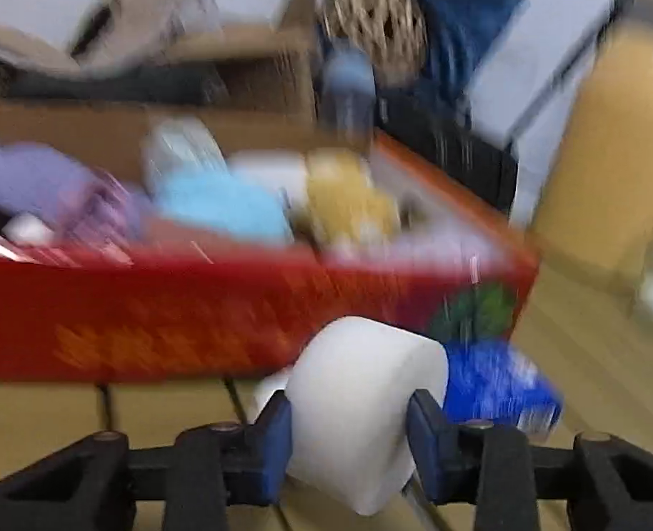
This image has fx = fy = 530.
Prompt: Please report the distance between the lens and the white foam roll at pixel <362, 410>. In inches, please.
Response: 5.6 inches

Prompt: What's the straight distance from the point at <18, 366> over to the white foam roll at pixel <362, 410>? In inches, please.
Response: 5.9 inches

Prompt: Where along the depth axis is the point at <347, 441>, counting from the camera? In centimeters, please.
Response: 14.2 centimeters

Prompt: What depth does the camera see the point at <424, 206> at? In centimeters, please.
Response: 37.8 centimeters

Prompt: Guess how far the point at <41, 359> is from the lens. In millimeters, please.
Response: 198 millimeters

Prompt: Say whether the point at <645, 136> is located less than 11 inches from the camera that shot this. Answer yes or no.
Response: No

